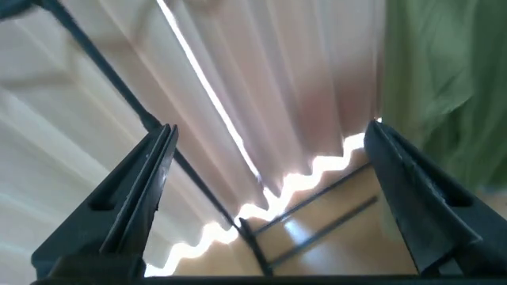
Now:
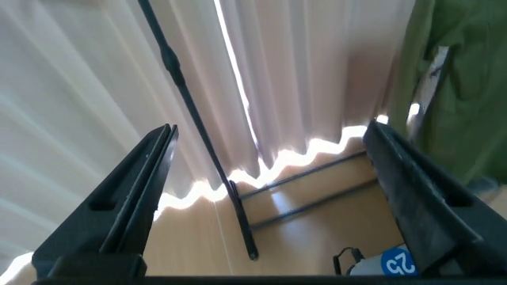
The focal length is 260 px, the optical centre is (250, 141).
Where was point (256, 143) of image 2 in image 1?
[257, 175]
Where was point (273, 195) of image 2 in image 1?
[287, 225]
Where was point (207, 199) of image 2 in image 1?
[221, 241]
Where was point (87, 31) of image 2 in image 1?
[68, 108]
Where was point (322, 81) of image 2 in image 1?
[310, 104]
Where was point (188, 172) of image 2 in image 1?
[195, 216]
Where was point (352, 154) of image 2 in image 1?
[358, 168]
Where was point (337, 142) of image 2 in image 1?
[341, 155]
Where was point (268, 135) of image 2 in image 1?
[268, 164]
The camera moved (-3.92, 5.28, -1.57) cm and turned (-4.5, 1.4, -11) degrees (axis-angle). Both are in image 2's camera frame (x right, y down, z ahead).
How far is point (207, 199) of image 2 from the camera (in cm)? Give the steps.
Same point in image 1: (221, 241)
Lens distortion: small
With the camera's turn undone = (221, 241) rotated by (4.5, -1.4, 11) degrees = (199, 211)
Disparity in y = 211 - 199 = 12 px
Pixels from centre = 211 - 141 = 70 px
Depth = (focal length * move down - pixels from centre * move ahead) / disparity = (260 * 5.28 - 70 * (-1.57)) / 12 = (1372.8 - (-109.9)) / 12 = 1482.7 / 12 = 123.6 cm
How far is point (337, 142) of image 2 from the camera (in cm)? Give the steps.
Same point in image 1: (341, 155)
Lens distortion: small
With the camera's turn undone = (341, 155) rotated by (4.5, -1.4, 11) degrees = (331, 151)
Disparity in y = 151 - 142 = 9 px, too small to triangulate
Depth by eye: about 125.6 cm
